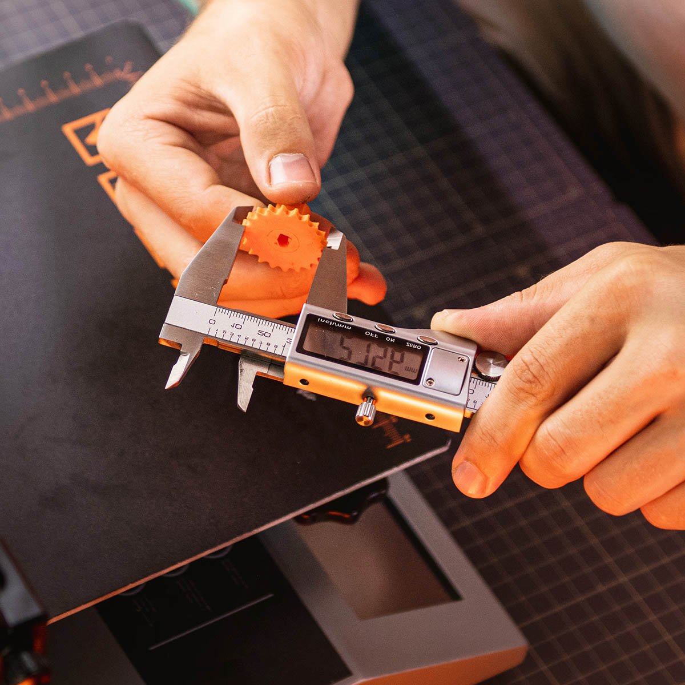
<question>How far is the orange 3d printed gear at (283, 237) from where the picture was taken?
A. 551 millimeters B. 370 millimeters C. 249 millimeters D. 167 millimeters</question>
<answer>B.</answer>
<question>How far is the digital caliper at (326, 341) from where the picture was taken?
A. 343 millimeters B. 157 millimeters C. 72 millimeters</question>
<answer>A.</answer>
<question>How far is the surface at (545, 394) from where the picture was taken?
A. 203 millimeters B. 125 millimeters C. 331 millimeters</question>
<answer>C.</answer>
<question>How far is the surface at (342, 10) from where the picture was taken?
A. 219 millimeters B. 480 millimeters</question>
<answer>B.</answer>
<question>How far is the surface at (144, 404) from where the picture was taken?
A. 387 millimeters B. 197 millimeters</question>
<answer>A.</answer>
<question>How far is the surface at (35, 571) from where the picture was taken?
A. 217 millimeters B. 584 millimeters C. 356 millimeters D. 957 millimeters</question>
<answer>C.</answer>
